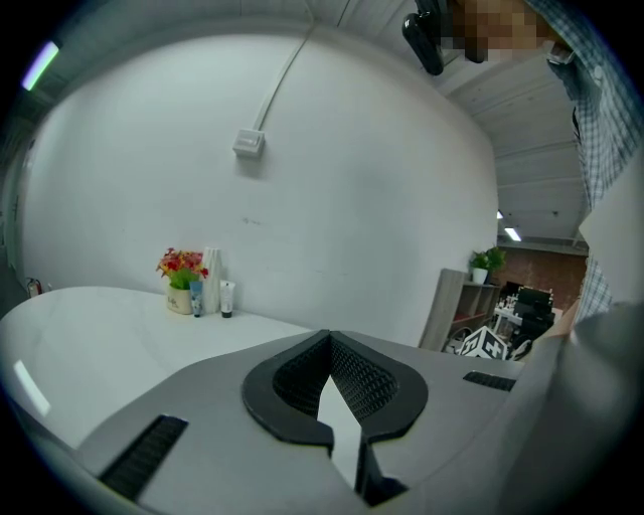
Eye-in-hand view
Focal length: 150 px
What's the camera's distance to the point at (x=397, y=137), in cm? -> 57.2
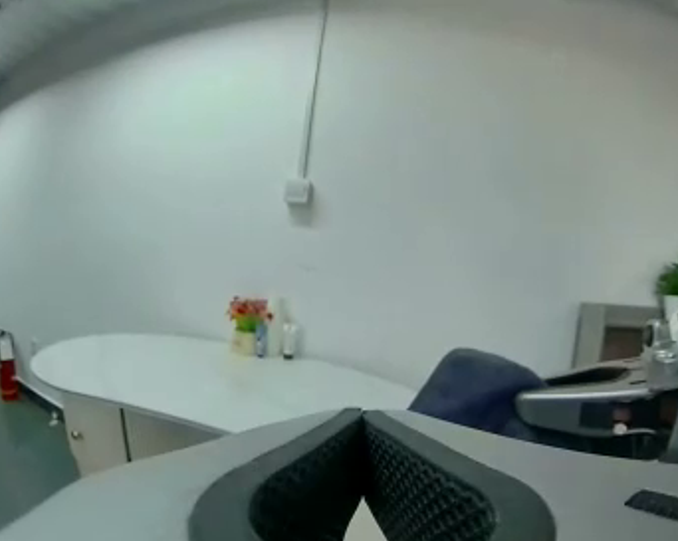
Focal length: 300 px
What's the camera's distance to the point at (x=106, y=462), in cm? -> 63.1
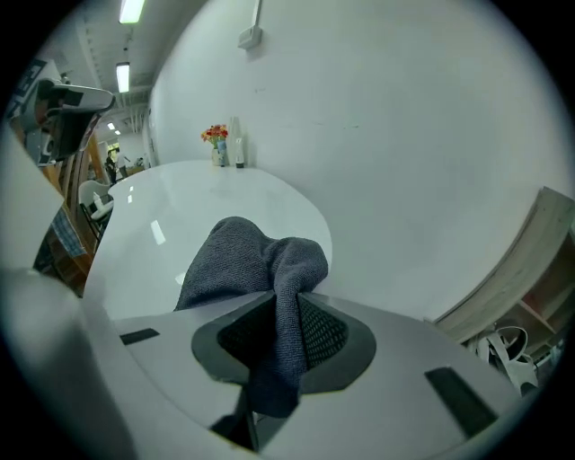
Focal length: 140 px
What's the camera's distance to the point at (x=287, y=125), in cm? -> 38.9
